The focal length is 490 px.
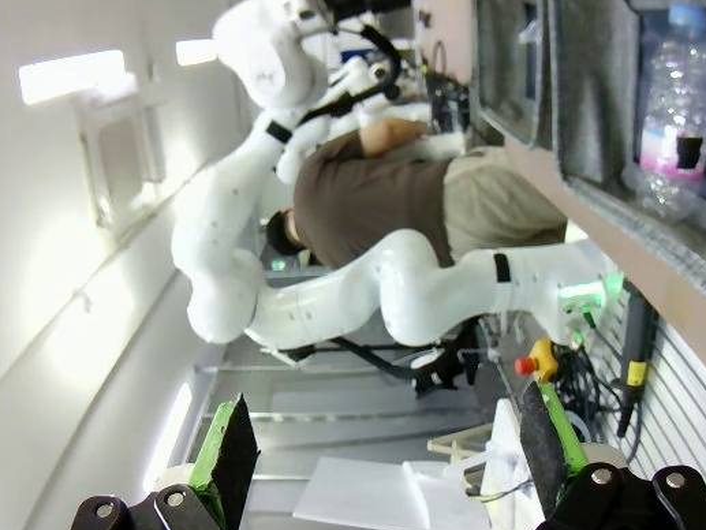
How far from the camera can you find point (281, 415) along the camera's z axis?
152.66 inches

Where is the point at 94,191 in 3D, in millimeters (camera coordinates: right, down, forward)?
(-1408, -403, 2467)

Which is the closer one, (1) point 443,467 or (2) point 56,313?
(1) point 443,467

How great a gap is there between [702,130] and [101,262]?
108.80 inches

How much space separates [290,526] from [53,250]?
222.1 centimetres

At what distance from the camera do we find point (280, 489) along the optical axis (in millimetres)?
3214

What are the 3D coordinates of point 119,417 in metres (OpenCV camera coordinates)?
(-1.335, 0.863, 2.553)

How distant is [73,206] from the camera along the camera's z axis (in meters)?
2.254

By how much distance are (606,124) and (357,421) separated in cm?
364.6

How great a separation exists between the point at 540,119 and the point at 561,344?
1.855 ft

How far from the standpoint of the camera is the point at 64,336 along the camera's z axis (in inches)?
82.84

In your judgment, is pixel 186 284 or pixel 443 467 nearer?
pixel 443 467

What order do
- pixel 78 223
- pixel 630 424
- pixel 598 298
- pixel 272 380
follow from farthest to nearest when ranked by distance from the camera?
pixel 272 380 → pixel 78 223 → pixel 598 298 → pixel 630 424

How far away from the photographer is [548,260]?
2.707ft

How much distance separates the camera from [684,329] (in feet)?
1.228

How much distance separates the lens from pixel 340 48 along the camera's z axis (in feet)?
18.130

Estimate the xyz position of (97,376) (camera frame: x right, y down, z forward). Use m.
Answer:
(-1.341, 0.578, 2.347)

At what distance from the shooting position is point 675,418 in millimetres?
573

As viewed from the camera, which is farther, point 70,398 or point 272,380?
point 272,380

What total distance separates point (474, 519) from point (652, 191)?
0.776 meters

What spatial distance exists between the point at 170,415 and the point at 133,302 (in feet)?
2.956

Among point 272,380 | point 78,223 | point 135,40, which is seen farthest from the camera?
point 272,380

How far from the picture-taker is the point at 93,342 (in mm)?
2355
